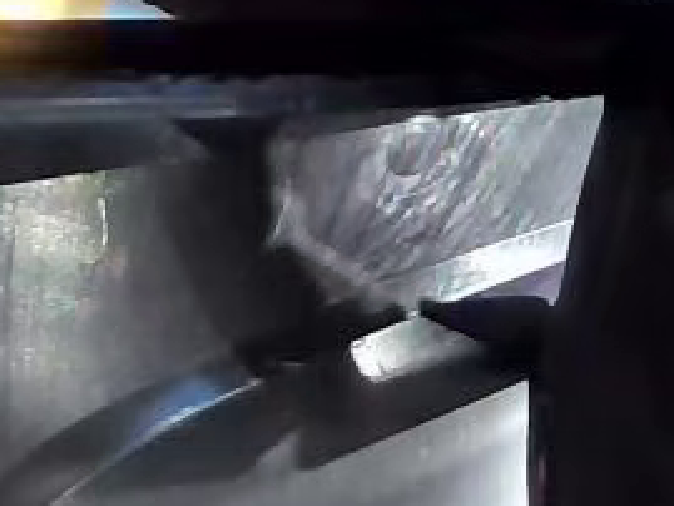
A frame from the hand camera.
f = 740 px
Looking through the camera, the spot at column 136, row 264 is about 3 in away.
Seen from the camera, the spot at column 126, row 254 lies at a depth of 3 in.
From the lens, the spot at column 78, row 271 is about 3 in away.
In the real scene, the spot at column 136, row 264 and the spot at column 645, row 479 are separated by 2 in, point to point.
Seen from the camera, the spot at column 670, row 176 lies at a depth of 2 in.
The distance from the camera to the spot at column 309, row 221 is 3 in.
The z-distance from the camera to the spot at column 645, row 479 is 3 in.
